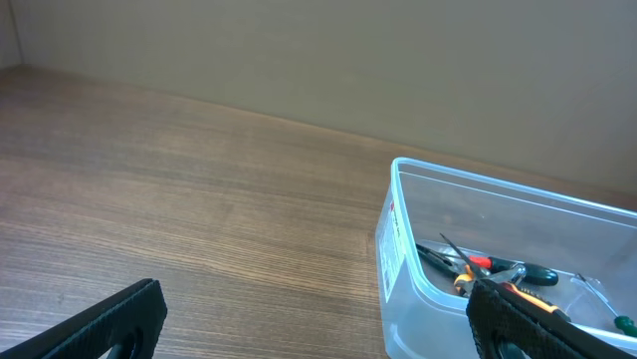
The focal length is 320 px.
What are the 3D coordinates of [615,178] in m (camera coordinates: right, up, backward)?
(0.598, 0.005, -0.644)

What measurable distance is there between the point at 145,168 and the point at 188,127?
12.9 cm

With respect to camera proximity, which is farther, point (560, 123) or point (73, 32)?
point (560, 123)

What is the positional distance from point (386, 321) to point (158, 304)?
8.92 inches

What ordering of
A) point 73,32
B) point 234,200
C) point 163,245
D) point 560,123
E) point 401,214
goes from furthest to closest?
1. point 560,123
2. point 73,32
3. point 234,200
4. point 163,245
5. point 401,214

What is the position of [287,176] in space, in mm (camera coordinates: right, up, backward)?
(-44, 6, -448)

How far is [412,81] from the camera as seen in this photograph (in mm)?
565

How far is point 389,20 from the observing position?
51.6 centimetres

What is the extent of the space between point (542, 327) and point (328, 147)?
0.49m

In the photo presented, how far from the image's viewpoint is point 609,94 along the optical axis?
556mm

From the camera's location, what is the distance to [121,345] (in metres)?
0.08

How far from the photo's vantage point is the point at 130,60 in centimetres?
57.1

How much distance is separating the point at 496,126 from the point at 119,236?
0.62 m

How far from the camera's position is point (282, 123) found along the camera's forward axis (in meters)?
0.59

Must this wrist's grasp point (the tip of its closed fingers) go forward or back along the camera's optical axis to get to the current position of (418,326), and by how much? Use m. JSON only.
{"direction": "forward", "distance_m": 0.119}

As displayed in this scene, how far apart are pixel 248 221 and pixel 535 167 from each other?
23.29 inches

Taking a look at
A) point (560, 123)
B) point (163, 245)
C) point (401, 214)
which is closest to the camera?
point (401, 214)

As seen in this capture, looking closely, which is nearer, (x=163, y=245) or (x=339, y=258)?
(x=163, y=245)

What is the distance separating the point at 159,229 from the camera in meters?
0.32

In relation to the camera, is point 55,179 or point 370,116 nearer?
point 55,179

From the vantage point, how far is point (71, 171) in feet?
1.19

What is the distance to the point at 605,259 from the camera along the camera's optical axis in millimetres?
377

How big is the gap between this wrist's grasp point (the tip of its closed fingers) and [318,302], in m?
0.21

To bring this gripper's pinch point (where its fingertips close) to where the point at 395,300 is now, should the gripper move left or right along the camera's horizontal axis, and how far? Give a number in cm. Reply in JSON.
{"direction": "right", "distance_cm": 6.1}

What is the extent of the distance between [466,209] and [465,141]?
31.1 centimetres

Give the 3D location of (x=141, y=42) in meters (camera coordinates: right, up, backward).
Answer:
(-0.307, 0.239, -0.555)

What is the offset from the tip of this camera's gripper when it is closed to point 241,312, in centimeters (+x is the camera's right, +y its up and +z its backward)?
(-6.3, -7.5, -17.0)
